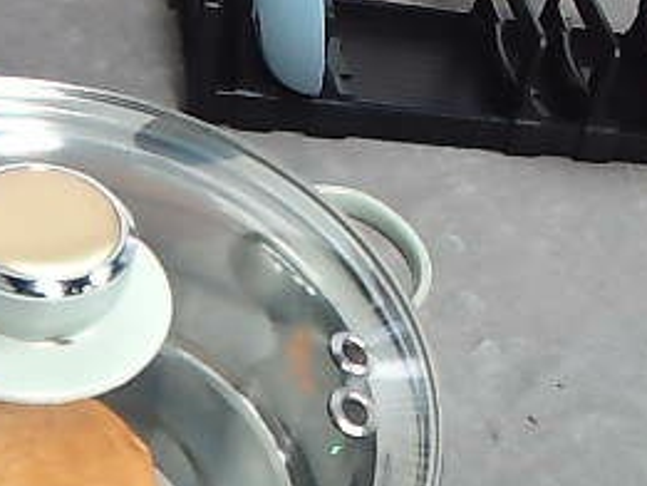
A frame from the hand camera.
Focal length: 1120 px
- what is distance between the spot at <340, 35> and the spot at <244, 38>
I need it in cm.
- 11.2 cm.
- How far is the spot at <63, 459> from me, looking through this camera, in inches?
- 13.7 in.
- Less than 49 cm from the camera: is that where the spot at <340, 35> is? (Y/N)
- N.
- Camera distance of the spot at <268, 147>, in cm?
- 64.3 cm.
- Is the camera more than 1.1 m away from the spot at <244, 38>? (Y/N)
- N.
